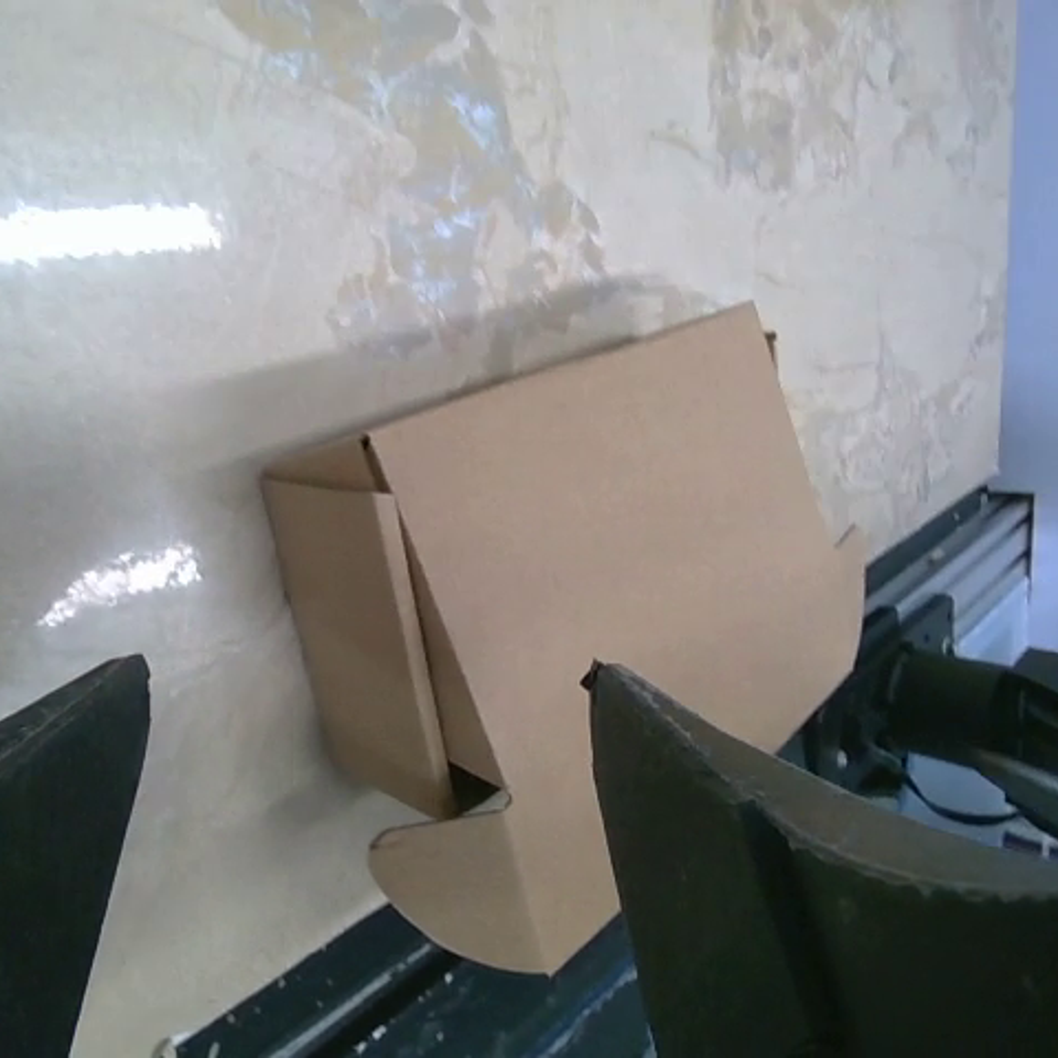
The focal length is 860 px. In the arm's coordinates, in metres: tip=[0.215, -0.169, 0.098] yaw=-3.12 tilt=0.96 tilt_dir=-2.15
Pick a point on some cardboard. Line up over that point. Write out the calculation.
Cardboard: pixel (611, 505)
Spot straight below the gripper: (151, 605)
Gap right in the picture ~ 0.107 m
Gap up in the picture ~ 0.025 m
Picture right, in the arm's axes = (cos(yaw), sin(yaw)) = (cos(-3.12), sin(-3.12)) = (-1.000, -0.022)
Picture up, in the arm's axes = (-sin(yaw), cos(yaw)) = (0.022, -1.000)
Move = gap right * picture right + gap up * picture up = 0.107 * (-1.000, -0.022) + 0.025 * (0.022, -1.000) = (-0.106, -0.027) m
New position = tip + move = (0.215, -0.169) + (-0.106, -0.027) = (0.109, -0.196) m
Length of the move = sqrt((-0.106)**2 + (-0.027)**2) = 0.109 m
Lined up before moving (within 0.02 m)? 0.109 >= 0.02, so no
